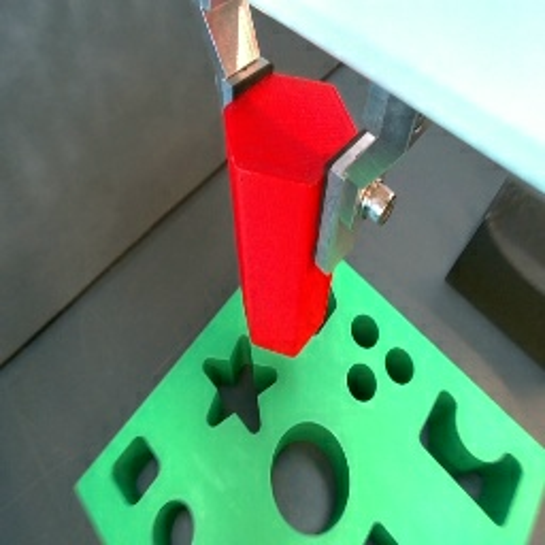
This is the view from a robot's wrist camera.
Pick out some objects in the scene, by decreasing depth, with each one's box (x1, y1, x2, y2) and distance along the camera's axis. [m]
- black block: [447, 179, 545, 366]; 0.288 m
- green shape sorting board: [77, 264, 545, 545]; 0.228 m

